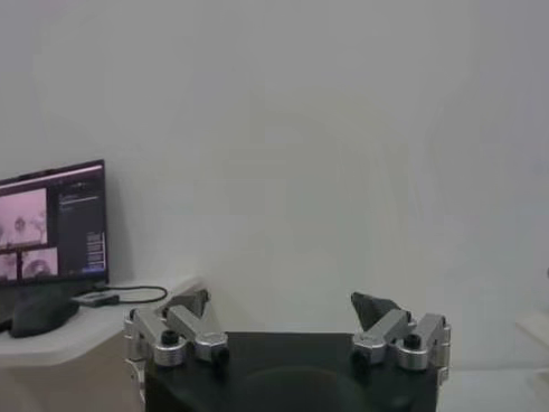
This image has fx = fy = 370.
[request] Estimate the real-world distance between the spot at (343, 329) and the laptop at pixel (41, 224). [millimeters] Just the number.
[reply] 633
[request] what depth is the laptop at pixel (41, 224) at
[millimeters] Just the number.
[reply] 742
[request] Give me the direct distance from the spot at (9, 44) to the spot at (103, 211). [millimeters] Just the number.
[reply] 462
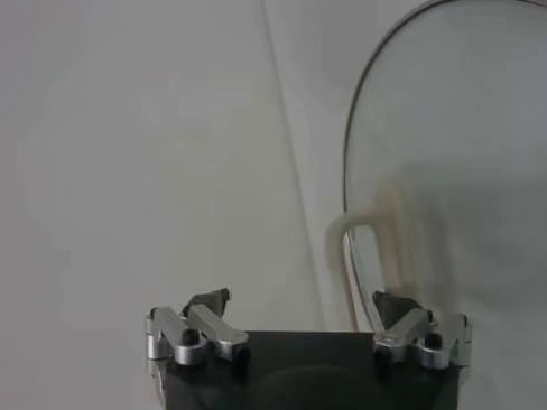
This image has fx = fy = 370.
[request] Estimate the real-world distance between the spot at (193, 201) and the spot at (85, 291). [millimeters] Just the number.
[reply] 181
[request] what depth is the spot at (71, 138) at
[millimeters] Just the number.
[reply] 491
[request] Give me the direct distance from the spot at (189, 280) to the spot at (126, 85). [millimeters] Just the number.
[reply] 273
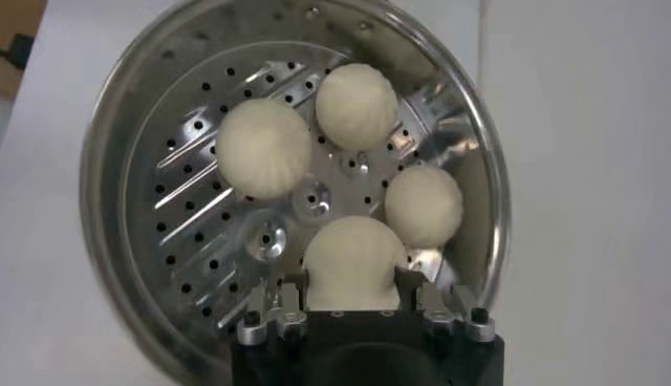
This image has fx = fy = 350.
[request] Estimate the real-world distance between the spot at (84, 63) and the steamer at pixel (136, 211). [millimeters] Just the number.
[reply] 266
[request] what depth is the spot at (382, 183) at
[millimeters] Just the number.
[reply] 323
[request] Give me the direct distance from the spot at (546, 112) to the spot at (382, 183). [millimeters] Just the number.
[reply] 321
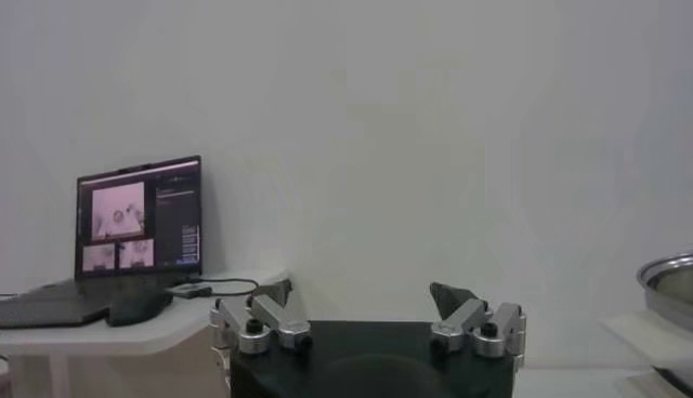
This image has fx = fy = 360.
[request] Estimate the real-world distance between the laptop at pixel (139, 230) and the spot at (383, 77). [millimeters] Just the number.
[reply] 595
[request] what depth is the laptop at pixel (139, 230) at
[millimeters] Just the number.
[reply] 755
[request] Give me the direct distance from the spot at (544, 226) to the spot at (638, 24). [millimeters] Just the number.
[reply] 351
